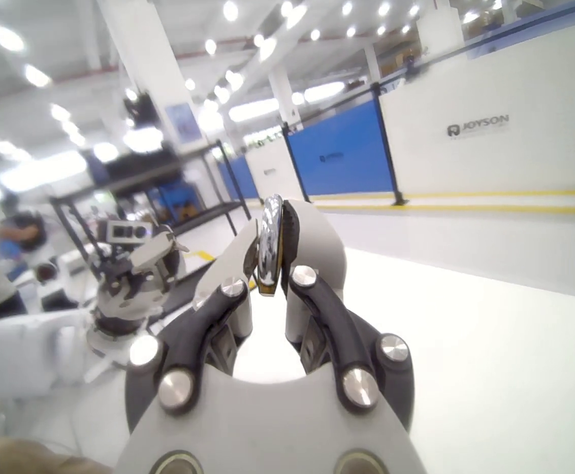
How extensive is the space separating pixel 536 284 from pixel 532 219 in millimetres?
598

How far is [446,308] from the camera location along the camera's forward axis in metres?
0.431

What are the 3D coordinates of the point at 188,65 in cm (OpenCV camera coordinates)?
(-203.0, -354.2, 465.3)

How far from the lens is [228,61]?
5.040 metres

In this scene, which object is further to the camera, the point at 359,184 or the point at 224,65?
the point at 224,65

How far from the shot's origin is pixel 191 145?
124.97 inches

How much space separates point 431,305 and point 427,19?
610.3 centimetres

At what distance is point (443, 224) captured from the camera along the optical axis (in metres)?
1.816

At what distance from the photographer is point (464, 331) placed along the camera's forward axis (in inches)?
15.03

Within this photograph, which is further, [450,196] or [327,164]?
[327,164]

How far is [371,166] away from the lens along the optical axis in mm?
2539

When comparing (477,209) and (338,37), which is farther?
(338,37)

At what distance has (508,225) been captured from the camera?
1514mm

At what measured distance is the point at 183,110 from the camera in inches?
119.12

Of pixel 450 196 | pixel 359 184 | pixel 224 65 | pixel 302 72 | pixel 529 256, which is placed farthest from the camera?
pixel 302 72

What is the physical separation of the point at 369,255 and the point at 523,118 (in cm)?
171.9

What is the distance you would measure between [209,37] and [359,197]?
14.412 ft

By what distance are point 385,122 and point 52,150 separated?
552.6cm

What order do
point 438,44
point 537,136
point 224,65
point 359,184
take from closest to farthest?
1. point 537,136
2. point 359,184
3. point 438,44
4. point 224,65

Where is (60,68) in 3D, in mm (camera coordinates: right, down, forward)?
(-3875, -2866, 3567)

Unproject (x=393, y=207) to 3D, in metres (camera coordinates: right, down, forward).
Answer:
(1.025, -0.286, 2.371)

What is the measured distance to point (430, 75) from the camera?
1.728 metres

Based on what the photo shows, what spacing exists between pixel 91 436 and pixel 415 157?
2.558 meters
